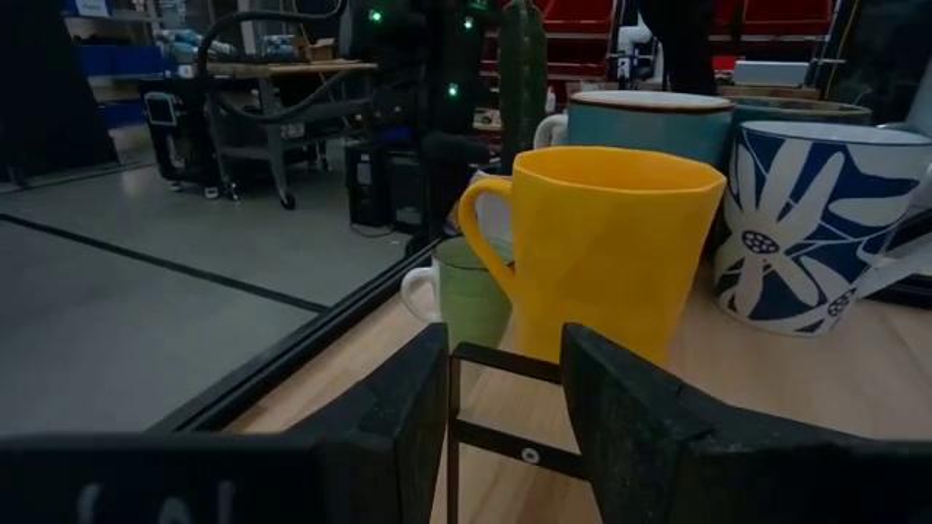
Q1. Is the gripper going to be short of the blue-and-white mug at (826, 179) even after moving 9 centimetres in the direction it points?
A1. yes

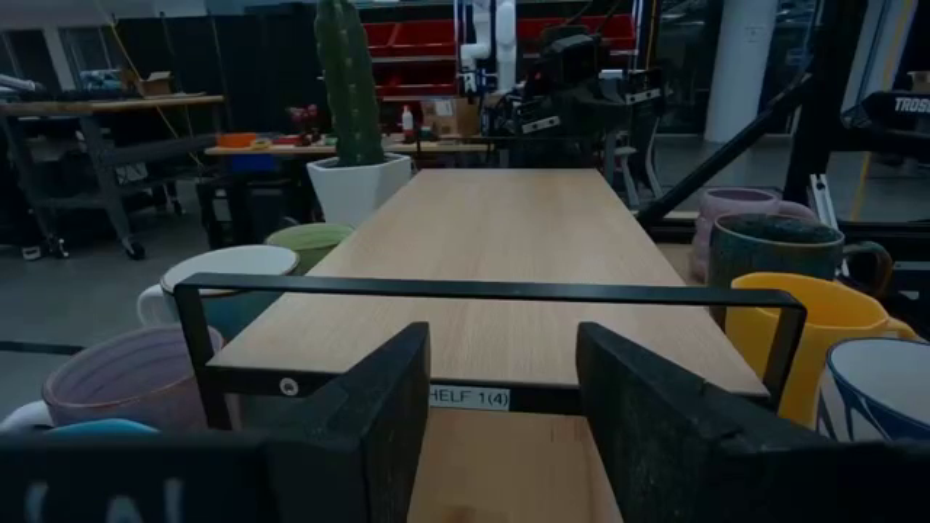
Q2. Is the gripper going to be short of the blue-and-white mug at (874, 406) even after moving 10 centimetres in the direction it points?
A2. no

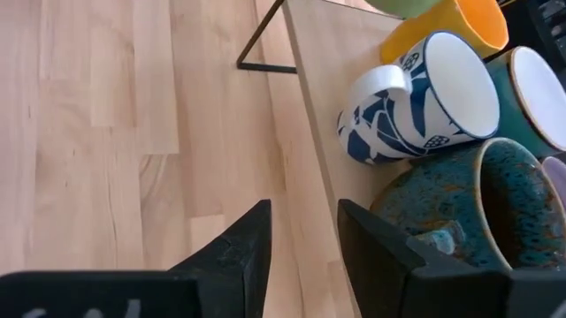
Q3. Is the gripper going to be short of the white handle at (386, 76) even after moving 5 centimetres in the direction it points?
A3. yes

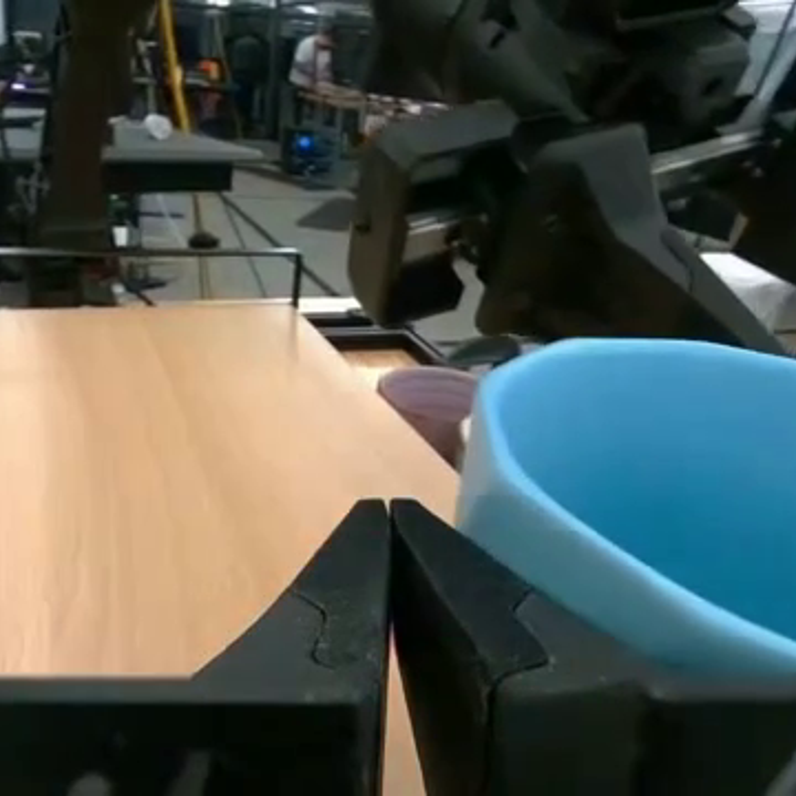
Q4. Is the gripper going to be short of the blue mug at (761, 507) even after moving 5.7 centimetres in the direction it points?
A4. no

